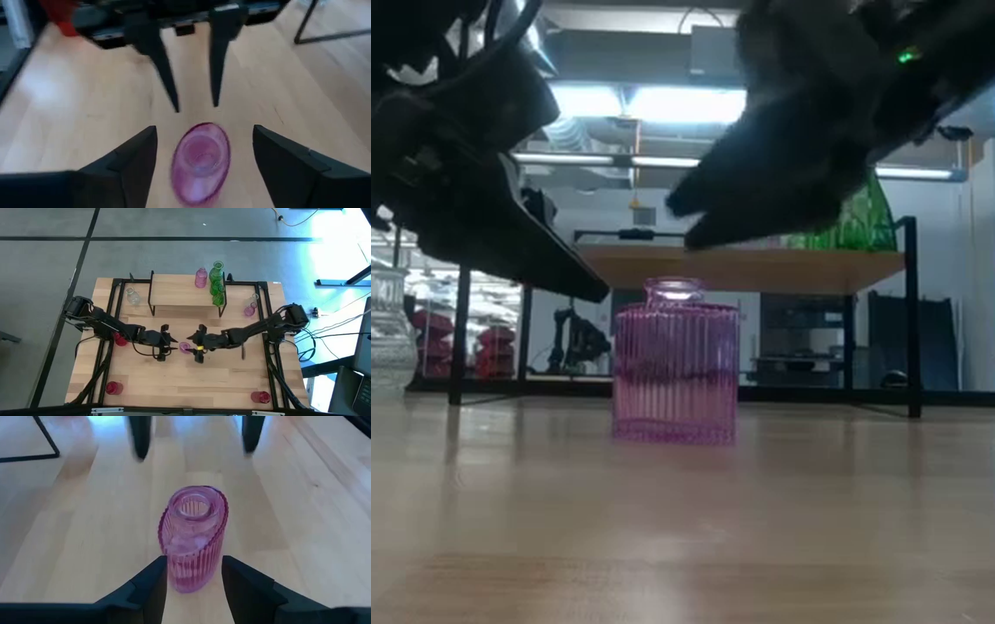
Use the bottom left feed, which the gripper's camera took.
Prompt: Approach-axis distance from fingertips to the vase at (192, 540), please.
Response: about 0.8 inches

